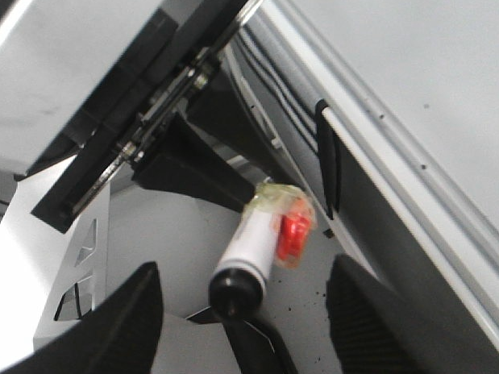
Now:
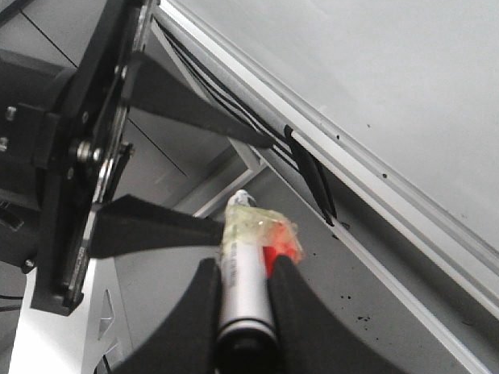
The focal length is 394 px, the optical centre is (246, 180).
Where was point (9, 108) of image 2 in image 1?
moved
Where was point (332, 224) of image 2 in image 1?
[332, 217]
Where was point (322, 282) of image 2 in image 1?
[301, 274]
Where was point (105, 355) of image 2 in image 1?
[77, 284]
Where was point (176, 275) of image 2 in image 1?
[159, 231]
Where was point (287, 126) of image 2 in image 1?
[321, 101]
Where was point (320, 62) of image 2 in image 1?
[396, 22]
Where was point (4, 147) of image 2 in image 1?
moved
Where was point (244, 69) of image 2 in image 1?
[293, 30]
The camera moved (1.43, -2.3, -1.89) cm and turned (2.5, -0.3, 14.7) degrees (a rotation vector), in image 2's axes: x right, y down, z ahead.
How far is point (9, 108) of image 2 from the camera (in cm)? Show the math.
Match in image 1: it moved, so can't triangulate
Estimated depth ≈ 15.9 cm
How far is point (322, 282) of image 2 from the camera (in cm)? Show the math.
Match in image 1: (301, 274)
Lens distortion: small
Corrected for the turn = (301, 274) rotated by (-2.5, 0.3, -14.7) degrees = (328, 275)
Disparity in y = 275 - 282 = -7 px, too small to triangulate
Estimated depth ≈ 111.2 cm
